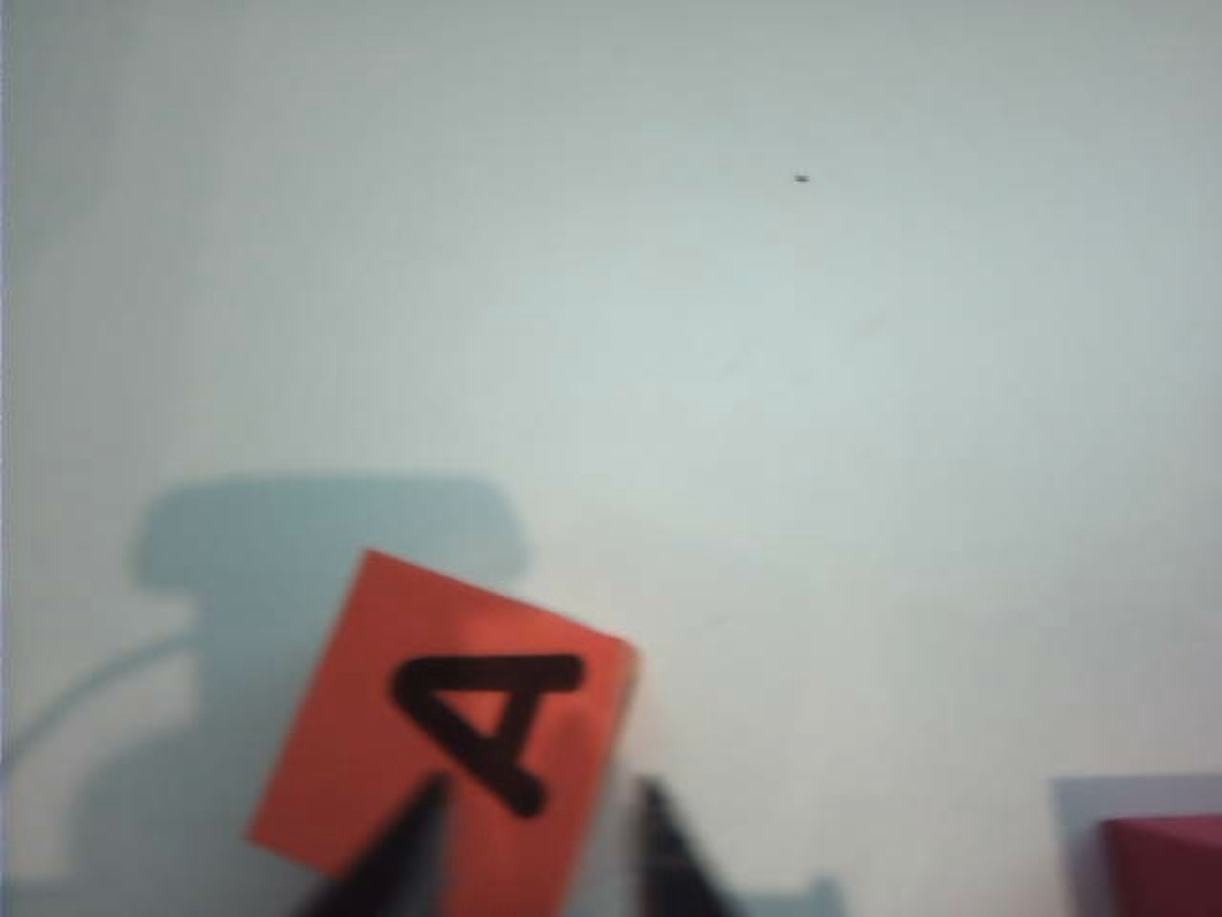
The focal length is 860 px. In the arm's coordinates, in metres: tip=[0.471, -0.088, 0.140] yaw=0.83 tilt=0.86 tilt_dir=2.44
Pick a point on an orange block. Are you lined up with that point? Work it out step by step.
Orange block: at (442, 746)
Spot straight below the gripper: (578, 801)
Error right in the image ≈ -0.022 m
Error up in the image ≈ 0.008 m
Image right, in the arm's axes = (cos(yaw), sin(yaw)) = (cos(0.83), sin(0.83)) = (0.675, 0.738)
Image up, in the arm's axes = (-sin(yaw), cos(yaw)) = (-0.738, 0.675)
Move = error right × image right + error up × image up = -0.022 × (0.675, 0.738) + 0.008 × (-0.738, 0.675) = (-0.021, -0.011) m
Target = tip + move = (0.471, -0.088) + (-0.021, -0.011) = (0.450, -0.099) m
Distance to move = √((-0.021)² + (-0.011)²) = 0.024 m
Lined up (within 0.02 m)? 0.024 ≥ 0.02, so no
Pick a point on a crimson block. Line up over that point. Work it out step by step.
Crimson block: at (1163, 862)
Spot straight below the gripper: (578, 801)
Error right in the image ≈ 0.106 m
Error up in the image ≈ -0.009 m
Image right, in the arm's axes = (cos(yaw), sin(yaw)) = (cos(0.83), sin(0.83)) = (0.675, 0.738)
Image up, in the arm's axes = (-sin(yaw), cos(yaw)) = (-0.738, 0.675)
Move = error right × image right + error up × image up = 0.106 × (0.675, 0.738) + (-0.009) × (-0.738, 0.675) = (0.078, 0.072) m
Target = tip + move = (0.471, -0.088) + (0.078, 0.072) = (0.549, -0.016) m
Distance to move = √(0.078² + 0.072²) = 0.106 m
Lined up before moving (within 0.02 m)? 0.106 ≥ 0.02, so no
